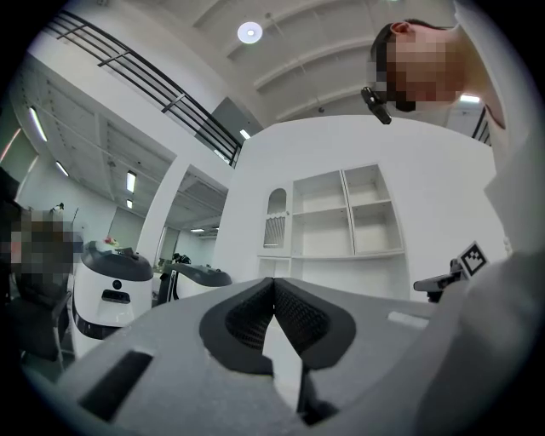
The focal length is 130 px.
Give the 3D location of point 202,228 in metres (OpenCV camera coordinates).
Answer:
(-3.032, 0.587, 5.112)

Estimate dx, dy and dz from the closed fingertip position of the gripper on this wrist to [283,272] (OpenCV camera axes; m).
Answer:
(0.091, 0.455, 0.975)

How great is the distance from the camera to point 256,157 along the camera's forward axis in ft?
6.918

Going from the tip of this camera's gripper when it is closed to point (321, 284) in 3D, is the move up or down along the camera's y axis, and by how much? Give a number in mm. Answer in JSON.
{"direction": "down", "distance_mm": 489}

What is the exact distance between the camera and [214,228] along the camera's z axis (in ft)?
16.119

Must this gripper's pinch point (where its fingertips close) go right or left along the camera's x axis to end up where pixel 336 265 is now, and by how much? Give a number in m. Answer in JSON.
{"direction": "right", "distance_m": 0.482}

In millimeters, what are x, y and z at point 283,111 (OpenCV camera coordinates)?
(406, -4084, 4288)

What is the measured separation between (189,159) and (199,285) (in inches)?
65.31

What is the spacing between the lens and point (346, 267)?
33.39 inches

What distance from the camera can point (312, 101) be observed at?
3733 mm

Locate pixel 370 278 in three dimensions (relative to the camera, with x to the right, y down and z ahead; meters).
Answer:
(0.685, 0.446, 0.728)

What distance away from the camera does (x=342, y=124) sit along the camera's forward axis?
4.505ft

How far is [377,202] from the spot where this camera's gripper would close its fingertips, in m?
0.867

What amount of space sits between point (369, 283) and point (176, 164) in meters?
2.384

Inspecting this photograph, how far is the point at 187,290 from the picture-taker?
0.837 m

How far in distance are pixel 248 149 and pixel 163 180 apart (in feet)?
5.628

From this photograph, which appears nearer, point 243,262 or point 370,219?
point 370,219

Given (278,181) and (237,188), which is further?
(237,188)

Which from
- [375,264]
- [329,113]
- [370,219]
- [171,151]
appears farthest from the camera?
[329,113]

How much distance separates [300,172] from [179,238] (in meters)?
7.010

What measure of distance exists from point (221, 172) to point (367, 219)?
7.096ft

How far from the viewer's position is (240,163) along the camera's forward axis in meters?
2.338

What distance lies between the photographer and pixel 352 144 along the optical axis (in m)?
1.186

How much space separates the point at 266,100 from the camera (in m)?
3.890

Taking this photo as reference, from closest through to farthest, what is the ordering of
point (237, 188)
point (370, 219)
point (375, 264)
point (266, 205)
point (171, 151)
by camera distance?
1. point (375, 264)
2. point (370, 219)
3. point (266, 205)
4. point (171, 151)
5. point (237, 188)

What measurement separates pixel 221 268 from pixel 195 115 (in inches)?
108.99
